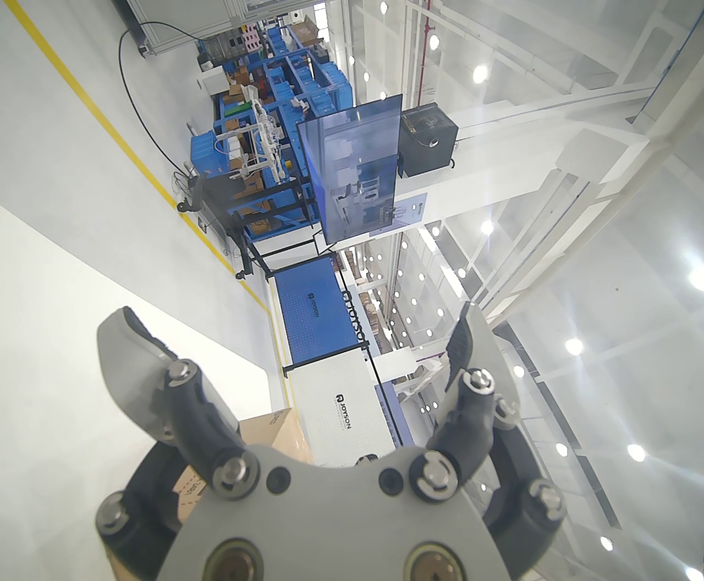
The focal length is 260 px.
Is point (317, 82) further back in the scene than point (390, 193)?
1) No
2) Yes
2) Yes
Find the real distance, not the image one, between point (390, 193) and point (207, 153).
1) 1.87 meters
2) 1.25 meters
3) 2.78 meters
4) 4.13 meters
1) 1.87 meters
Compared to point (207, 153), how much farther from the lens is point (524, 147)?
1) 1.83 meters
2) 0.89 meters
2) 0.89 meters
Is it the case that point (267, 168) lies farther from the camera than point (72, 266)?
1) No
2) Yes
2) Yes
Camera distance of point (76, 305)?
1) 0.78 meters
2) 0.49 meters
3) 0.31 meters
3) 0.31 meters
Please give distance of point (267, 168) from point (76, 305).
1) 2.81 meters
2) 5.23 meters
1) 2.81 meters
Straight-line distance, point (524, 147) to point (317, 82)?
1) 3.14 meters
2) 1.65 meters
1) 3.14 meters
